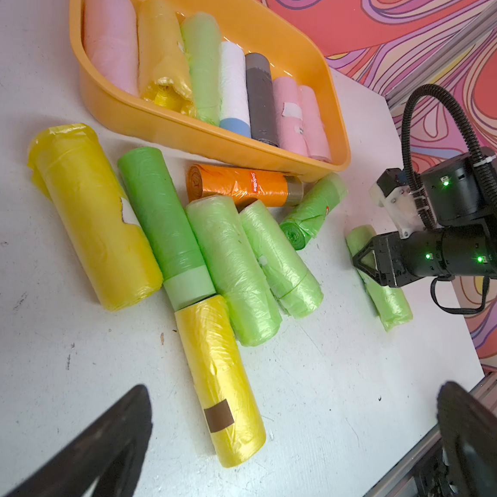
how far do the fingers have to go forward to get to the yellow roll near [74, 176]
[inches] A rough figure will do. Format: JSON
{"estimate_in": 6}
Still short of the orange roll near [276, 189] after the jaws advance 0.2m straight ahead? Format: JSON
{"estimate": true}
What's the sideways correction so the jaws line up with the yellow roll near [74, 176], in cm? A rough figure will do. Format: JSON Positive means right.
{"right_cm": -17}
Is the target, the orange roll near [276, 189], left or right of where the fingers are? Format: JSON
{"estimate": "left"}
